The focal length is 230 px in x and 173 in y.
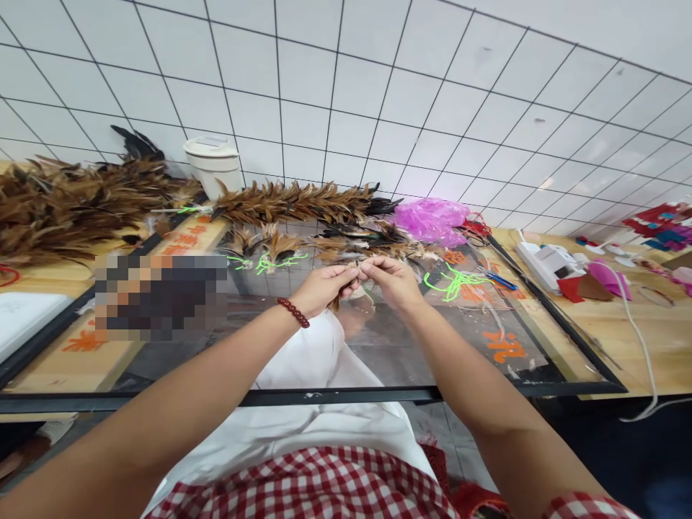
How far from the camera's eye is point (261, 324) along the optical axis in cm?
27.1

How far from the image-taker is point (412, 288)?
1.043 feet

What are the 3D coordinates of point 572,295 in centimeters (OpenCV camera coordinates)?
(52.6, 11.2, 48.7)

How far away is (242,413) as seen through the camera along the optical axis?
0.342m

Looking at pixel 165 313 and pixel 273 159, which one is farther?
pixel 273 159

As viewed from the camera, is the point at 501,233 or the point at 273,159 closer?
the point at 273,159

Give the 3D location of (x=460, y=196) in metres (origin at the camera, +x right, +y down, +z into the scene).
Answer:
(0.333, -0.239, 0.637)

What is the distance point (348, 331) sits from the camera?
3.446 ft

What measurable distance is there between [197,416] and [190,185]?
1.930 feet

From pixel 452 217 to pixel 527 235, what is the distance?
16.10 inches

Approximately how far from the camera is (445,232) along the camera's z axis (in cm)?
54.1

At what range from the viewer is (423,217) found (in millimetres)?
544

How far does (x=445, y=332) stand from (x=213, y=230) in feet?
1.597

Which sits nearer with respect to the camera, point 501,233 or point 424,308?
point 424,308

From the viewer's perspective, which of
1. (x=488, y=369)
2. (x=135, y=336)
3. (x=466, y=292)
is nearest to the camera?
(x=488, y=369)

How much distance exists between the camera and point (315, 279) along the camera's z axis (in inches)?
12.51

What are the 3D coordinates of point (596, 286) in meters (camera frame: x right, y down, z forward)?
(0.635, 0.089, 0.526)

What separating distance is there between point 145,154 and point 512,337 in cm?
88.1

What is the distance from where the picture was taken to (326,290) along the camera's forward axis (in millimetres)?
306

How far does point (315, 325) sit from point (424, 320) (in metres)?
0.226

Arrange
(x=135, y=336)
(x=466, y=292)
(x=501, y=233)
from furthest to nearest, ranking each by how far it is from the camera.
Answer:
(x=501, y=233) → (x=466, y=292) → (x=135, y=336)

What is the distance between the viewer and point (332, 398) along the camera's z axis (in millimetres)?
265

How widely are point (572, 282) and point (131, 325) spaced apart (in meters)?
0.803
